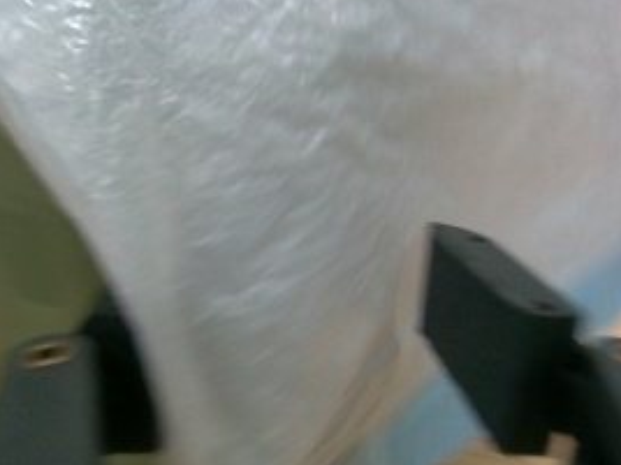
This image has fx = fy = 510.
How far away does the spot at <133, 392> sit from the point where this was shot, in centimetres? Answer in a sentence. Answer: The spot at <133, 392> lies at roughly 7.6 cm from the camera.
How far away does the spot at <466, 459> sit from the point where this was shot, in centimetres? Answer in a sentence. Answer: The spot at <466, 459> lies at roughly 22.2 cm from the camera.
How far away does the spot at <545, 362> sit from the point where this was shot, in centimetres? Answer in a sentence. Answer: The spot at <545, 362> lies at roughly 7.5 cm from the camera.
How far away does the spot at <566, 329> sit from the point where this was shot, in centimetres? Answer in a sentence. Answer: The spot at <566, 329> lies at roughly 7.4 cm from the camera.
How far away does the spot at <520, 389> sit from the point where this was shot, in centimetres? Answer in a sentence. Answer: The spot at <520, 389> lies at roughly 7.6 cm from the camera.
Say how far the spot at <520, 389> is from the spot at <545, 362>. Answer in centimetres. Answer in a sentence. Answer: The segment joining the spot at <520, 389> and the spot at <545, 362> has a length of 0.5 cm.
